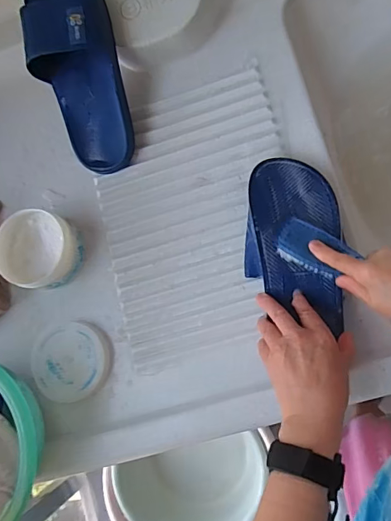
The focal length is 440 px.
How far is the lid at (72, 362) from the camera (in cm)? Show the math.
Edges: (30, 361), (112, 361)
Real size ≈ 10.1 cm
Size in the image = 112 - 30 = 82 px
Distance = focal length * real size / size in the image = 440 * 10.1 / 82 = 54.2 cm
